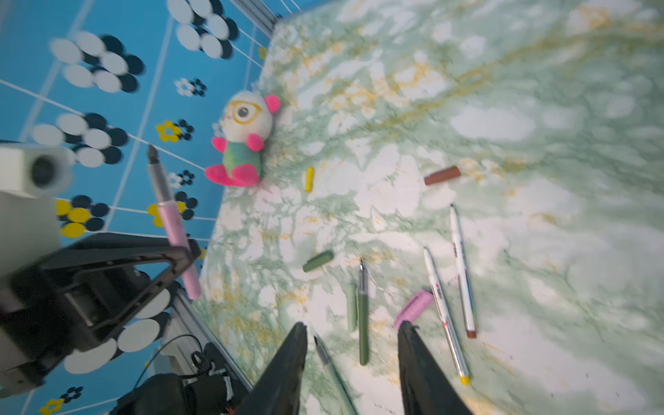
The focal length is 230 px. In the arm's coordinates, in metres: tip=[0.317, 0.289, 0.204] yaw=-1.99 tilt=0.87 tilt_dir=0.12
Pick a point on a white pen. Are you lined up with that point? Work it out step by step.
White pen: at (446, 323)
Where the gripper would land, going straight down: (441, 288)
Offset right in the image ≈ 0.003 m
Offset up in the image ≈ -0.032 m
Image right, in the arm's axes = (cos(yaw), sin(yaw)) = (cos(-1.99), sin(-1.99)) = (-0.407, -0.913)
Image up, in the arm's axes = (-sin(yaw), cos(yaw)) = (0.913, -0.407)
Move = offset right × image right + offset up × image up = 0.003 × (-0.407, -0.913) + (-0.032) × (0.913, -0.407) = (-0.030, 0.010) m
Goal = tip + move = (0.317, 0.289) + (-0.030, 0.010) = (0.287, 0.299) m
Distance to move = √((-0.030)² + 0.010²) = 0.032 m
Lined up (within 0.02 m)? 0.032 ≥ 0.02, so no
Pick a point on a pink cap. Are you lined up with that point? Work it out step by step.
Pink cap: at (415, 309)
Where the gripper would land, going straight down: (441, 288)
Offset right in the image ≈ -0.031 m
Offset up in the image ≈ -0.022 m
Image right, in the arm's axes = (cos(yaw), sin(yaw)) = (cos(-1.99), sin(-1.99)) = (-0.407, -0.913)
Image up, in the arm's axes = (-sin(yaw), cos(yaw)) = (0.913, -0.407)
Move = offset right × image right + offset up × image up = -0.031 × (-0.407, -0.913) + (-0.022) × (0.913, -0.407) = (-0.007, 0.037) m
Goal = tip + move = (0.317, 0.289) + (-0.007, 0.037) = (0.310, 0.326) m
Distance to move = √((-0.007)² + 0.037²) = 0.038 m
Lined up (within 0.02 m)? 0.038 ≥ 0.02, so no
